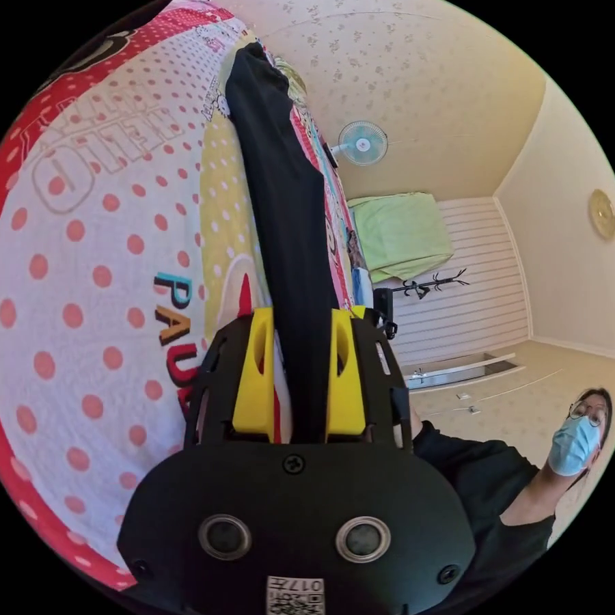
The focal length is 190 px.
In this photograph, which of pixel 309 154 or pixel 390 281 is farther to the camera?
pixel 390 281

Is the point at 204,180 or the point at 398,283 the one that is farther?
the point at 398,283

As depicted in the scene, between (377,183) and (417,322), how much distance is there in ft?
5.58

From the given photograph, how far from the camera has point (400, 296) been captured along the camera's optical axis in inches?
88.72

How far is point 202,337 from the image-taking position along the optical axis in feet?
0.31

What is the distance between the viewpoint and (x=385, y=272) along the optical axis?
6.753 ft

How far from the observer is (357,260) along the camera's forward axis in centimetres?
83.1

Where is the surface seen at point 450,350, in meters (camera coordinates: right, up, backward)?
(1.842, -0.529, -2.037)

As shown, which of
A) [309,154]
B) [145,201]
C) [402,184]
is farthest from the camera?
[402,184]

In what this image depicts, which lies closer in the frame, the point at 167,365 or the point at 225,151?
the point at 167,365

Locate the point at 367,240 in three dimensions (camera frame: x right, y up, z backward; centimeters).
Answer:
(66.5, 73.4, -199.6)

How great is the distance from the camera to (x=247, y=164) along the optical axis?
0.16 m

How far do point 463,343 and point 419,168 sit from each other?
211.5cm

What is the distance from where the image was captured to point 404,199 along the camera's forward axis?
189.9cm

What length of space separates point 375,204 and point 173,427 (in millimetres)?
2419

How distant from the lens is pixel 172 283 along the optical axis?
82 millimetres

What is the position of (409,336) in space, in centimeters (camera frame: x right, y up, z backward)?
(130.9, -36.2, -225.0)

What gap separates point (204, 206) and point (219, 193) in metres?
0.02

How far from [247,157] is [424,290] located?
7.750 ft

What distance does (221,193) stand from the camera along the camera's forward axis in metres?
0.12

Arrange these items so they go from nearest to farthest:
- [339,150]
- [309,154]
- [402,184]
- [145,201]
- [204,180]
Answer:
[145,201], [204,180], [309,154], [339,150], [402,184]

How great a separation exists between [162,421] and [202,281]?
0.08 meters

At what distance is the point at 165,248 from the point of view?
0.258 ft
